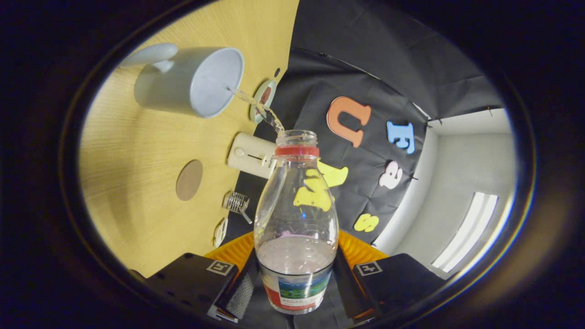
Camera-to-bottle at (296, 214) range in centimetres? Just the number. 8.5
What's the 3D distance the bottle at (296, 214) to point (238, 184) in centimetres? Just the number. 80.7
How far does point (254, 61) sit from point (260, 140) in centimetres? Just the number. 28.1
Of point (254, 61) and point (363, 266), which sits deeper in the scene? point (254, 61)
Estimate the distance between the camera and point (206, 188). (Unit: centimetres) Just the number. 36.8
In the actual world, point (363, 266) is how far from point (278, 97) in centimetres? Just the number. 85.5
